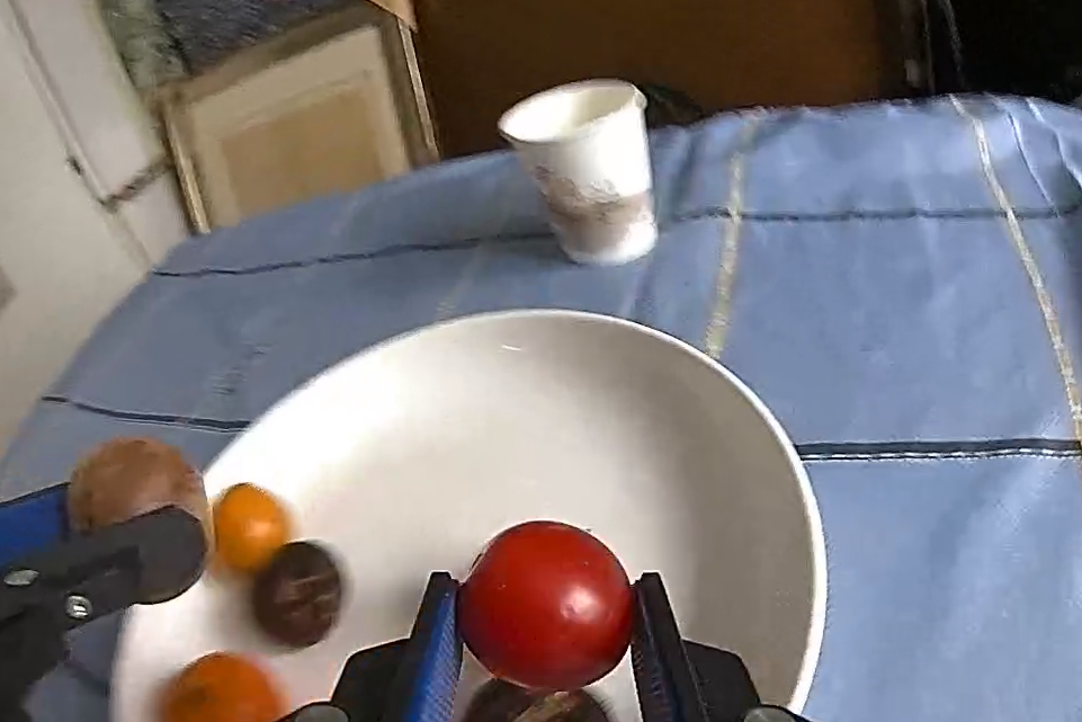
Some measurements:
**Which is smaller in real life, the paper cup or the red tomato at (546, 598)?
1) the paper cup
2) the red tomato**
2) the red tomato

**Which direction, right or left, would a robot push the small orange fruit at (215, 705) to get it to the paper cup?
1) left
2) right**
2) right

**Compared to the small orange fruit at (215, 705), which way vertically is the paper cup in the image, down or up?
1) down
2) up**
2) up

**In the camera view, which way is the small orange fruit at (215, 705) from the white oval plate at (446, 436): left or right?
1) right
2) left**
2) left

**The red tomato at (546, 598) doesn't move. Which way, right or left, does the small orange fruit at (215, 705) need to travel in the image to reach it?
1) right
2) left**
1) right

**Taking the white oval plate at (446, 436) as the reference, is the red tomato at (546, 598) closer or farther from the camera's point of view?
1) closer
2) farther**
1) closer

